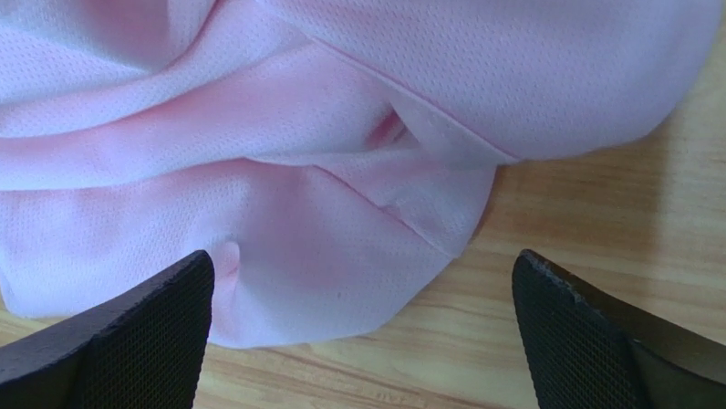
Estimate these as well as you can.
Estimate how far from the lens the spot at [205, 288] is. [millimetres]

149 mm.

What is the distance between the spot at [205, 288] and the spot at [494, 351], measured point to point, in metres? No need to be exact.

0.08 m.

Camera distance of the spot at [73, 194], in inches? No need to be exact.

7 in.

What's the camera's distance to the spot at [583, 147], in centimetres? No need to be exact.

12 cm.

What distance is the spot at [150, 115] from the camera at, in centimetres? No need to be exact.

16 cm.

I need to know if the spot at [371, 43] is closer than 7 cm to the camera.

No.

